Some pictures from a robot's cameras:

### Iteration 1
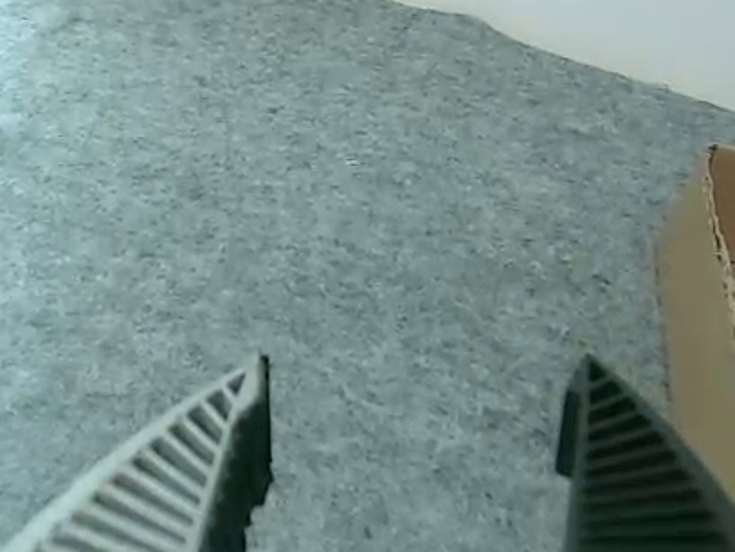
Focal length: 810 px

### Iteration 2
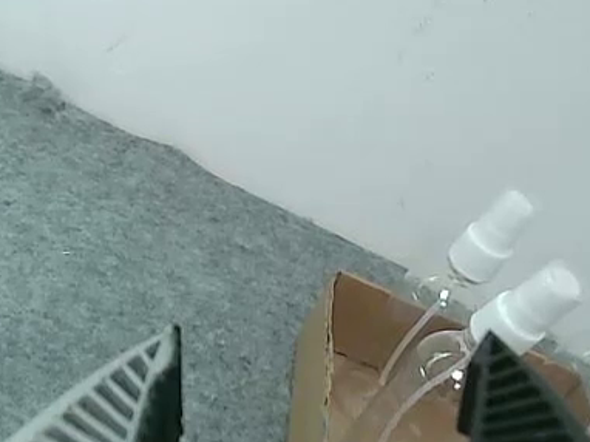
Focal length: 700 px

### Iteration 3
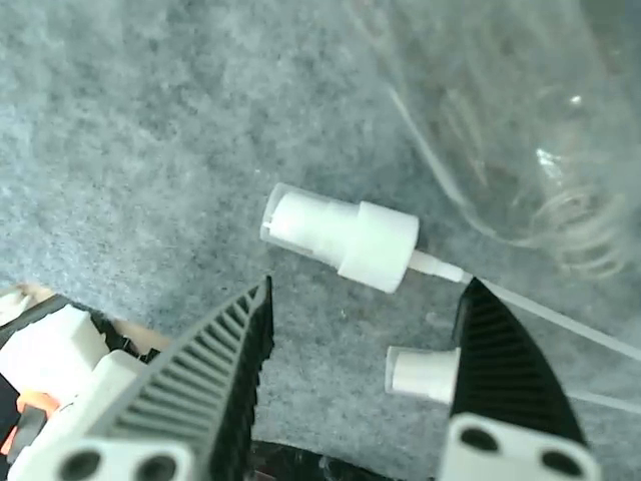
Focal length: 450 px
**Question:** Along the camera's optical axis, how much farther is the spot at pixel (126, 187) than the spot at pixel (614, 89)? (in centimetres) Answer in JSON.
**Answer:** {"result_cm": 4.0}

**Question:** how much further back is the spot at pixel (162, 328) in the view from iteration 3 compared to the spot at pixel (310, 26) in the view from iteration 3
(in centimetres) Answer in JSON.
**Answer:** {"result_cm": 7.8}

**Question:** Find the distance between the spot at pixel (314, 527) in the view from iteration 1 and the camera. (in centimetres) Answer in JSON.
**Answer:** {"result_cm": 23.8}

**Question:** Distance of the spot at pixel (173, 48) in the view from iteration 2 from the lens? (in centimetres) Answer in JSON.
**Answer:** {"result_cm": 47.2}

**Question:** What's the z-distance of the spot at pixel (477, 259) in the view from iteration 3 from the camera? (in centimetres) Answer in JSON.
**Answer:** {"result_cm": 14.8}

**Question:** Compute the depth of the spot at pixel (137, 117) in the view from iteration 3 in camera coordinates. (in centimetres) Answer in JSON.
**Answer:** {"result_cm": 13.8}

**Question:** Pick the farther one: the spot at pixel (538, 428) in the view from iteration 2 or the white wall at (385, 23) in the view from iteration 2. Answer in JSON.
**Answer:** {"result": "white wall at (385, 23) in the view from iteration 2"}

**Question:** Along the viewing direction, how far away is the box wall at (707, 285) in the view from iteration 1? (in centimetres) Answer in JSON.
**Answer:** {"result_cm": 28.0}

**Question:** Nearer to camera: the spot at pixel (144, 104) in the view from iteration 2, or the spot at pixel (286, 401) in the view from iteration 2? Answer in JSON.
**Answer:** {"result": "spot at pixel (286, 401) in the view from iteration 2"}

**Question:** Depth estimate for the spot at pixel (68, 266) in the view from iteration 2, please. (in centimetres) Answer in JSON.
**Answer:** {"result_cm": 37.1}

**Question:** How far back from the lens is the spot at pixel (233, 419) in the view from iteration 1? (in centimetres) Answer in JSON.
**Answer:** {"result_cm": 10.7}

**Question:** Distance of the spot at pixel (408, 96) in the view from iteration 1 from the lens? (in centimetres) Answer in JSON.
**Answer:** {"result_cm": 39.2}

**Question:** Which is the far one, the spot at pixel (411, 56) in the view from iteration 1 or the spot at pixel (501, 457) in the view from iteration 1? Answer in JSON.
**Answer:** {"result": "spot at pixel (411, 56) in the view from iteration 1"}

